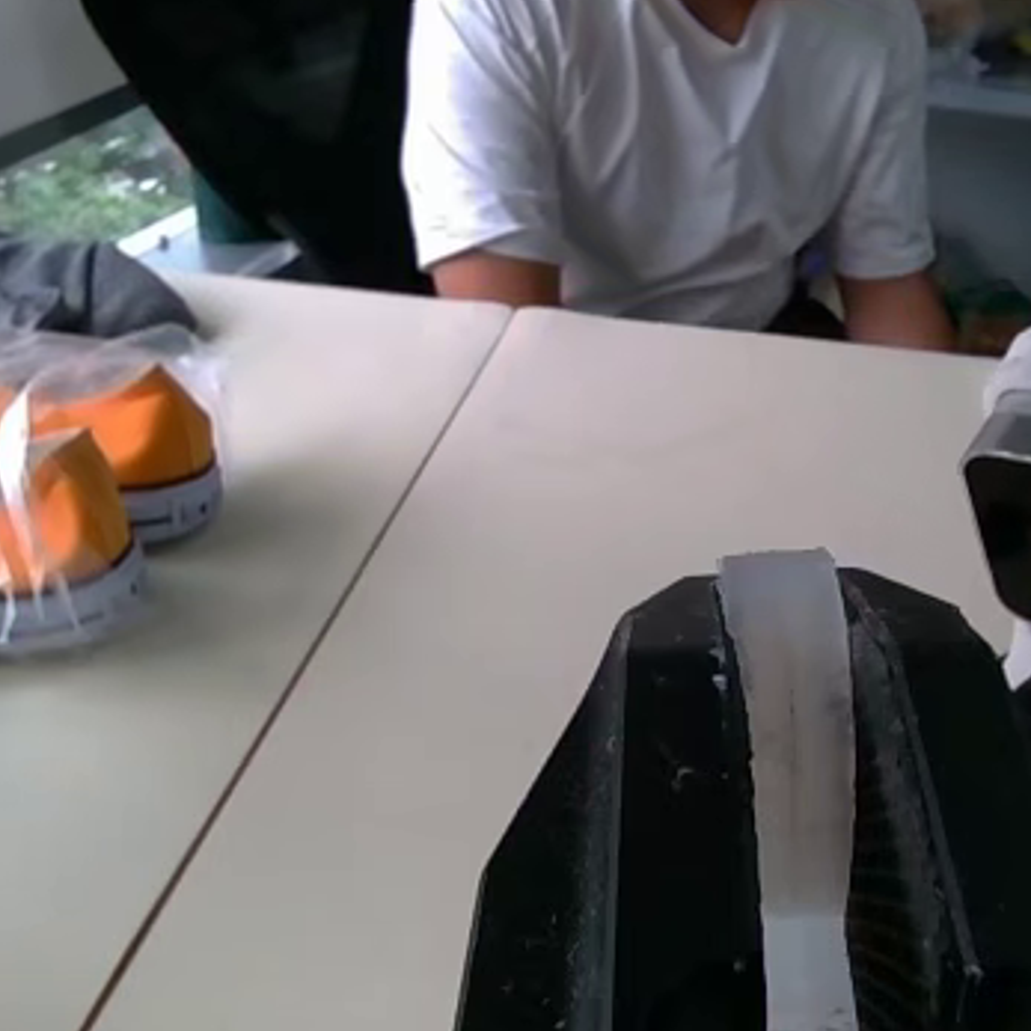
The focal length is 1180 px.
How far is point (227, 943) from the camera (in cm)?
34.8
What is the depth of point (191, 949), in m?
0.347
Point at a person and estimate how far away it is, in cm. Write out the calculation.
Location: (661, 78)
Endpoints: (409, 74), (926, 80)
Size in the image = √((926 − 409)² + (80 − 74)²) = 517 px
Actual size ≈ 43.1 cm
Distance = focal length × actual size / size in the image = 1180 × 43.1 / 517 = 98.4 cm
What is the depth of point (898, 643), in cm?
8.2
